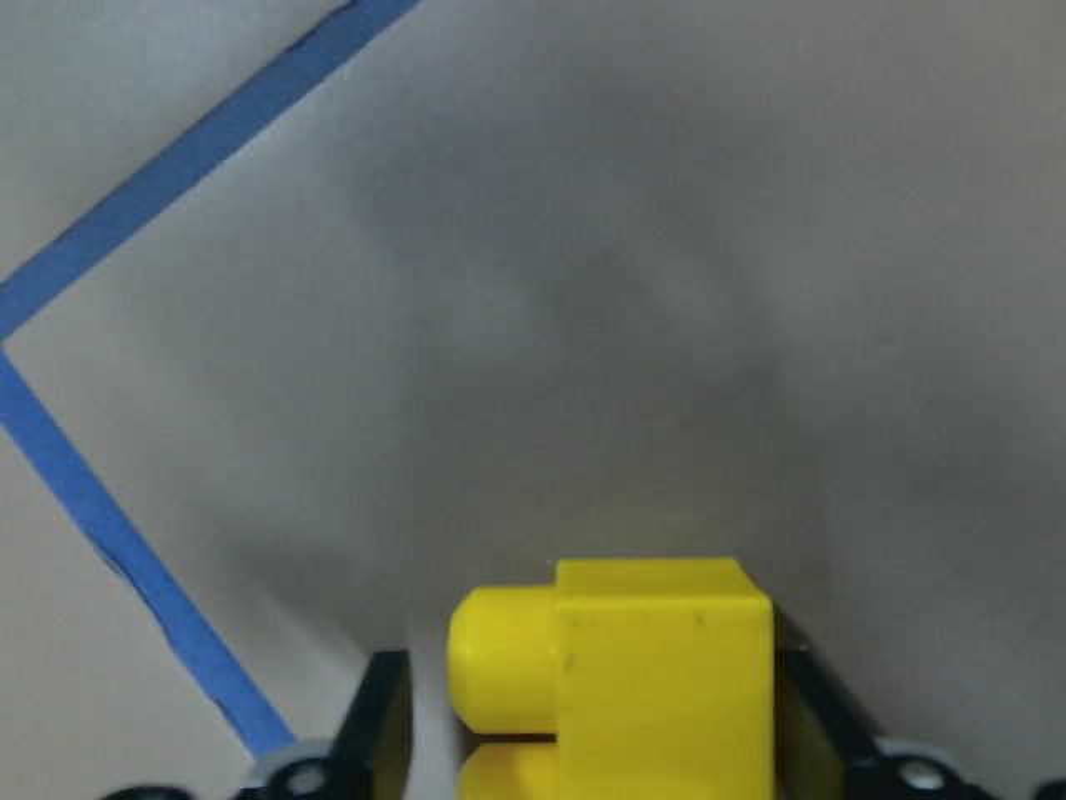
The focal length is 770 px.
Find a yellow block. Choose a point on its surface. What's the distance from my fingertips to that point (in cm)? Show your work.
Where the fingertips would meet: pixel (597, 679), depth ≈ 16.0 cm
Yellow block: pixel (630, 659), depth ≈ 13.0 cm
Ahead = object depth - fingertip depth = 13.0 - 16.0 = -3.0 cm
Right of the fingertips ≈ 0.3 cm
Down from the fingertips ≈ -1.5 cm
Total distance = sqrt(ahead^2 + right^2 + down^2) = sqrt((-3.0)^2 + 0.3^2 + (-1.5)^2) = 3.4 cm
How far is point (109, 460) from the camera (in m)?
0.155
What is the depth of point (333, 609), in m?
0.154
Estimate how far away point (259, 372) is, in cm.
15.3
